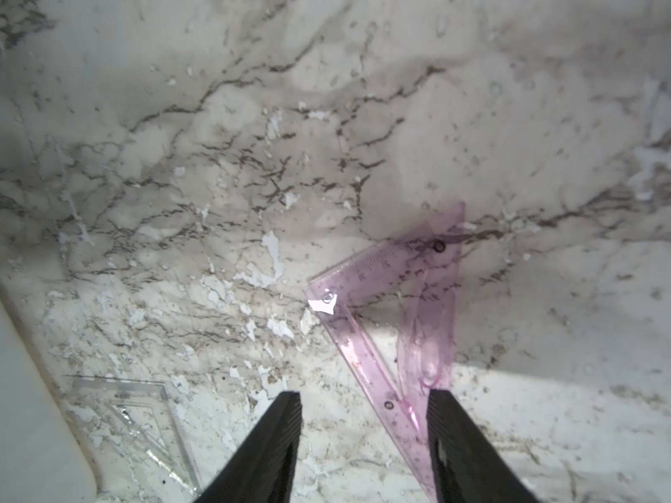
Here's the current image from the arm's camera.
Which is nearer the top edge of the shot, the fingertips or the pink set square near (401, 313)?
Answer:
The pink set square near (401, 313) is closer to the top edge than the fingertips.
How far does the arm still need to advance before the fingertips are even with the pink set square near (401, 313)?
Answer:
About 2.5 cm, forward only.
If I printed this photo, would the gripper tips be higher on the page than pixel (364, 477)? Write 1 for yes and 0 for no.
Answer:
1.
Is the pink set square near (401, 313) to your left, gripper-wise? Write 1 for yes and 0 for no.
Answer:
0
